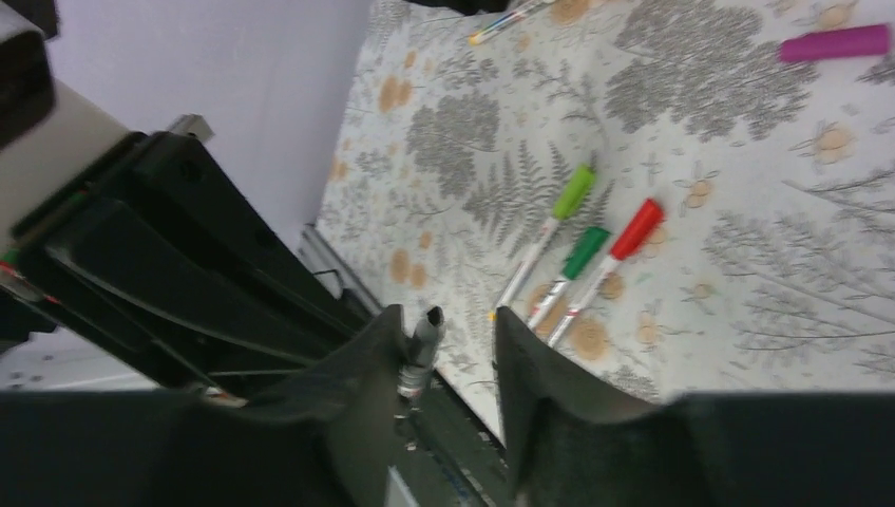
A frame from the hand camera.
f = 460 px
Prompt: Counting the magenta cap at pixel (862, 41) and the green cap at pixel (583, 180), how many lie further right in the image than the green cap at pixel (583, 180): none or one?
A. none
B. one
Response: B

Prompt: From the camera's perspective, if the gripper moves sideways to knock the magenta cap at pixel (862, 41) aside, is the gripper side farthest from the magenta cap at pixel (862, 41) its left or right?
A. left
B. right
Response: A

Prompt: Suppose the green cap at pixel (583, 180) and the magenta cap at pixel (862, 41) were aligned directly in front of the lens, one behind the other. Which would be hidden, the magenta cap at pixel (862, 41) or the green cap at pixel (583, 180)?
A. the magenta cap
B. the green cap
Response: B

Prompt: Leaving out the nearer of the magenta cap at pixel (862, 41) and the green cap at pixel (583, 180) to the camera, is the green cap at pixel (583, 180) the one left?
A. no
B. yes
Response: B

Prompt: Which half of the frame is the worse place to drop a tool that must not touch the green cap at pixel (583, 180), left or right?
A. right
B. left
Response: A

